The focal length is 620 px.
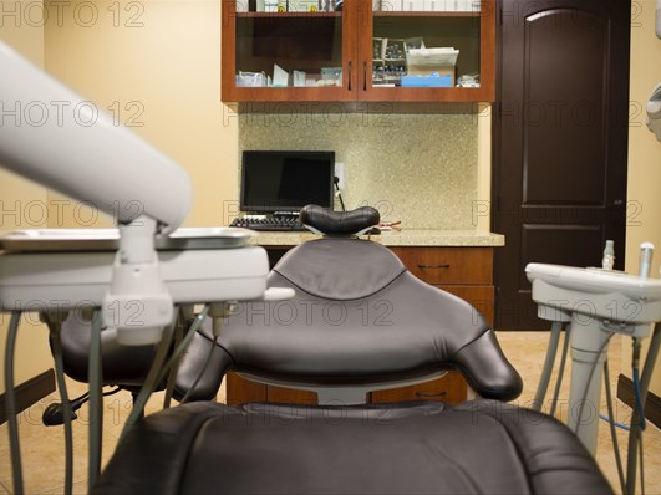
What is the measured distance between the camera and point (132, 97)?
399 cm

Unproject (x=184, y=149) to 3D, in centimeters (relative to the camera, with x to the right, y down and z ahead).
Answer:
(-93, -62, 397)

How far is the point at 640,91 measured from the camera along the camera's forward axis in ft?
9.08

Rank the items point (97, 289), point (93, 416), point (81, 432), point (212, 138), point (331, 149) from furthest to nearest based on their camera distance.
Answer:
point (212, 138) > point (331, 149) > point (81, 432) > point (93, 416) > point (97, 289)

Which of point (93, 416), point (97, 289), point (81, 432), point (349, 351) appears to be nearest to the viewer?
point (97, 289)

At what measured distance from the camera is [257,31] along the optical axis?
2.77 meters

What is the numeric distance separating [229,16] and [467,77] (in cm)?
106

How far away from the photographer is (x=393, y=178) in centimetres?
301

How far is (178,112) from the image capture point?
3978mm

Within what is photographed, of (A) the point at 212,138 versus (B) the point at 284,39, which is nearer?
(B) the point at 284,39

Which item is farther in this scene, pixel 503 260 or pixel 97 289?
pixel 503 260

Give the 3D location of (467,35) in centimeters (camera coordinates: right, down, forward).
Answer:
(60, -93, 271)

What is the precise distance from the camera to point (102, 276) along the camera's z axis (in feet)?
2.41

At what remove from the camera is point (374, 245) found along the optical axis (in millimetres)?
1607

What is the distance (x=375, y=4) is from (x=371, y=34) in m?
0.14

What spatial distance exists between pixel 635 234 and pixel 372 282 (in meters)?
1.82

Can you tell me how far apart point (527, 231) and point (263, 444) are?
3.65 meters

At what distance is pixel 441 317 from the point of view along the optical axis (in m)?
1.43

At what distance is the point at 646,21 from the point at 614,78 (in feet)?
5.35

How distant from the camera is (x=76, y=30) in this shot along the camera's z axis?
13.2 ft

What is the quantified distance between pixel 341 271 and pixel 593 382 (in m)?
0.69

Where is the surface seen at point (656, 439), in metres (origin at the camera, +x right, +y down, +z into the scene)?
(1.26, 0.74, 2.36)

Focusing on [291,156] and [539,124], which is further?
[539,124]
